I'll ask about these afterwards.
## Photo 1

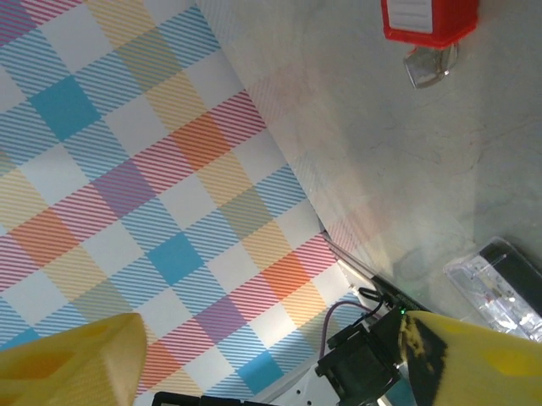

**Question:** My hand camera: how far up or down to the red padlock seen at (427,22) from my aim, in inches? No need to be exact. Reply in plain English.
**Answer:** The red padlock seen at (427,22) is 3 inches up.

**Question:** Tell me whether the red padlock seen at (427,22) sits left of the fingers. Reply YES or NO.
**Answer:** NO

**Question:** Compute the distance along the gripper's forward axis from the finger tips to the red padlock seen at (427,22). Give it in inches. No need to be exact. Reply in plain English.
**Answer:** Around 4 inches to go.

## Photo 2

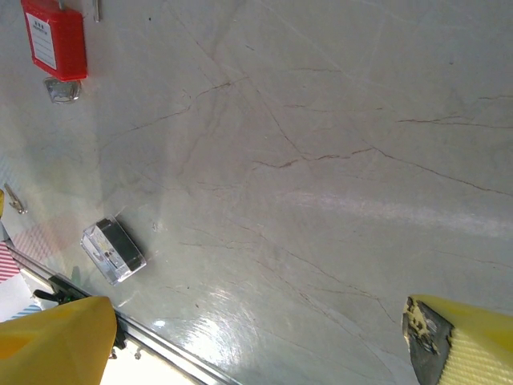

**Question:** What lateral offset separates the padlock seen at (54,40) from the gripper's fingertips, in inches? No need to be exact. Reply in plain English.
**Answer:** It's 5 inches left.

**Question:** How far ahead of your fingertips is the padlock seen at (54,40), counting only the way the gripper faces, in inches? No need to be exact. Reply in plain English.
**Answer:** 7 inches from the fingertips.

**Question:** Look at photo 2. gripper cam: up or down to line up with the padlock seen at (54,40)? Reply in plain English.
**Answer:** Go up to aim at the padlock seen at (54,40).

